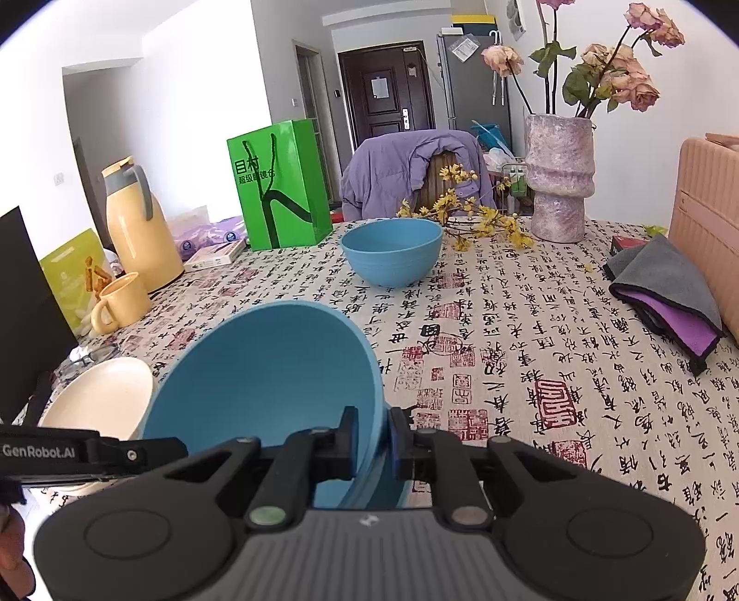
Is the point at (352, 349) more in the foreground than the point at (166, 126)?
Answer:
yes
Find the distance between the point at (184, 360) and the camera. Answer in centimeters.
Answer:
17.7
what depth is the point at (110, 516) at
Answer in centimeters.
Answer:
4.3
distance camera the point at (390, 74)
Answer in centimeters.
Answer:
369.4
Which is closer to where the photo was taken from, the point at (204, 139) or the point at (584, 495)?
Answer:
point at (584, 495)
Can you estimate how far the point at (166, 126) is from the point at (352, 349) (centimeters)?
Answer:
367.7
